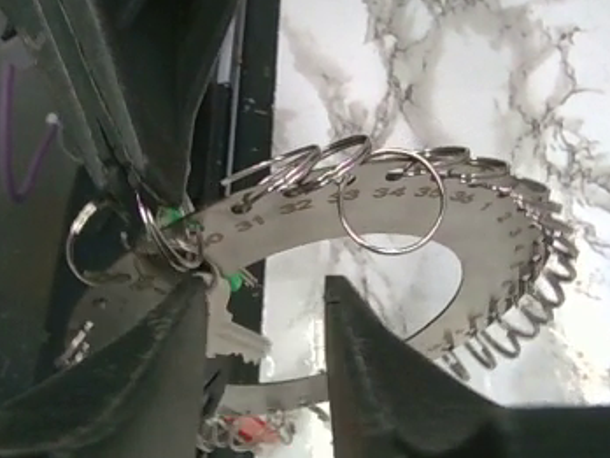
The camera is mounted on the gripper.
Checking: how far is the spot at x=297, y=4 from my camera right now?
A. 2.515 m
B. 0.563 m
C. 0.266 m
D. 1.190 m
B.
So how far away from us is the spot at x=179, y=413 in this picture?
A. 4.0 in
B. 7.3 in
A.
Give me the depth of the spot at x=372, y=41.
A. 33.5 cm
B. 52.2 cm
B.
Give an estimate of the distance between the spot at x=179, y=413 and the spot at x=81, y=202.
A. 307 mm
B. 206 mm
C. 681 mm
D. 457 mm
D.
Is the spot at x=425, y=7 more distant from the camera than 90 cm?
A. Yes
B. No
B.
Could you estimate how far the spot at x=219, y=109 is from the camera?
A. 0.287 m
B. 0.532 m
B.
